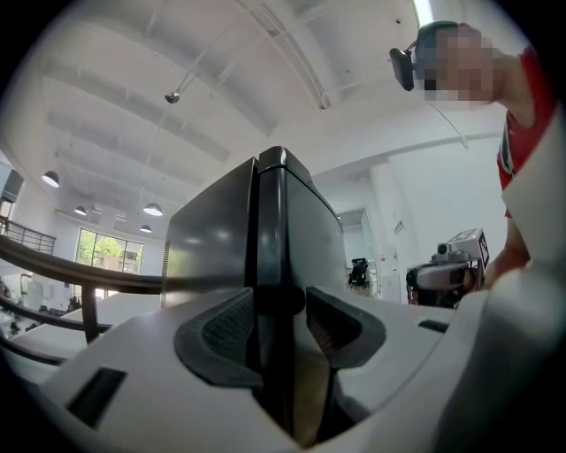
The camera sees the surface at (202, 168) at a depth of 3.4 meters.
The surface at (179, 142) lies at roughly 2.4 meters from the camera.
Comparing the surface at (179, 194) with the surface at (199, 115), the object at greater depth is the surface at (179, 194).
